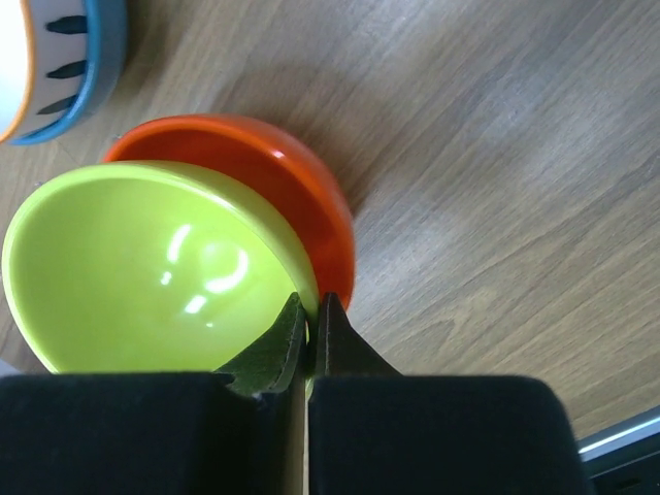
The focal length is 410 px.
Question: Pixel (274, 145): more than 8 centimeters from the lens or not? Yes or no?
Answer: Yes

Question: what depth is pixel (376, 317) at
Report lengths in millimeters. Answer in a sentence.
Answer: Pixel (376, 317) appears at a camera distance of 234 millimeters.

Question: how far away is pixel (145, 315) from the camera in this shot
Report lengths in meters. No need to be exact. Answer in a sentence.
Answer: Pixel (145, 315) lies at roughly 0.18 meters from the camera.

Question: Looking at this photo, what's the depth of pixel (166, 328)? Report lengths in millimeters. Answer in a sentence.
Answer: In camera coordinates, pixel (166, 328) has a depth of 179 millimeters.

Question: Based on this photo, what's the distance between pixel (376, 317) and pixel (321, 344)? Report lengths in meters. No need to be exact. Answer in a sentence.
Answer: The distance separating pixel (376, 317) and pixel (321, 344) is roughly 0.14 meters.

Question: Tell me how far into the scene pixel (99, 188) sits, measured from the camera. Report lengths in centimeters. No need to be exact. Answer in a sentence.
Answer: Pixel (99, 188) is at a depth of 14 centimeters.

